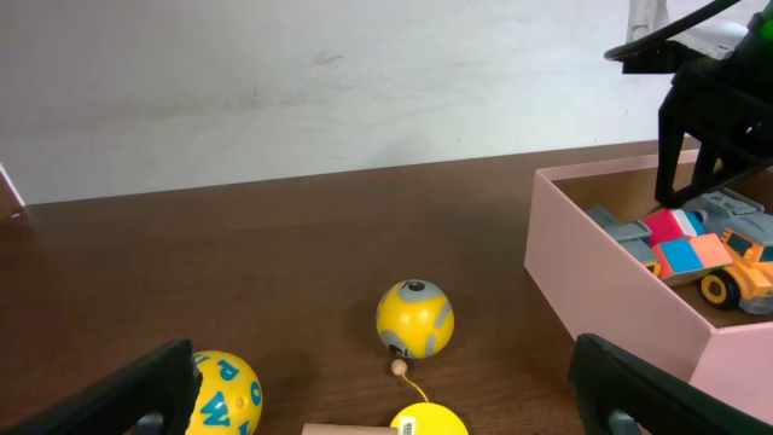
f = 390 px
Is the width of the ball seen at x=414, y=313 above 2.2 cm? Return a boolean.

true

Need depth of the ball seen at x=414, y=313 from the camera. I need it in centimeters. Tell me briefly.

Along the camera's viewing axis, the ball seen at x=414, y=313 is 27.0 cm out.

